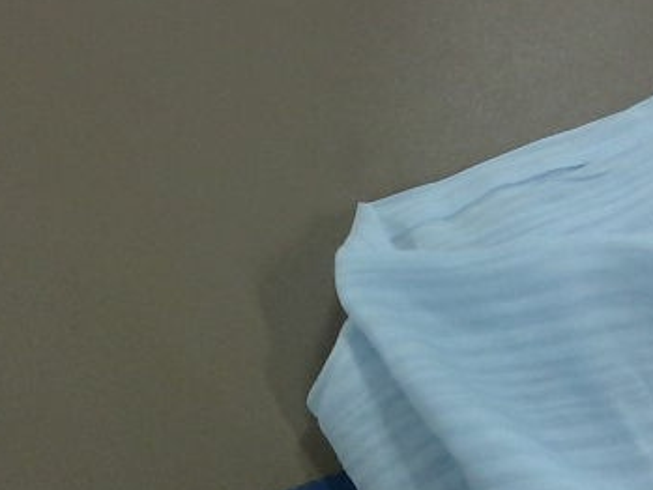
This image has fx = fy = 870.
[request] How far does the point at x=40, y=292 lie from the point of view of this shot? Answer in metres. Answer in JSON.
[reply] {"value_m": 0.235}
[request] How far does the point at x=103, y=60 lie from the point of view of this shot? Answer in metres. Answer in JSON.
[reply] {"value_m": 0.271}
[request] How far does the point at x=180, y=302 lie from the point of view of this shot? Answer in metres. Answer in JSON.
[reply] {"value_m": 0.233}
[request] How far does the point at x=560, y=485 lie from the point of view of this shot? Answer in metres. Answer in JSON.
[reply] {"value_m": 0.203}
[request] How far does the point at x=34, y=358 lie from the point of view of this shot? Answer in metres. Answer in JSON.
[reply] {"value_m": 0.226}
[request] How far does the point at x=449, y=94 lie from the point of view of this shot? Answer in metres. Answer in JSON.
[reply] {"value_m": 0.262}
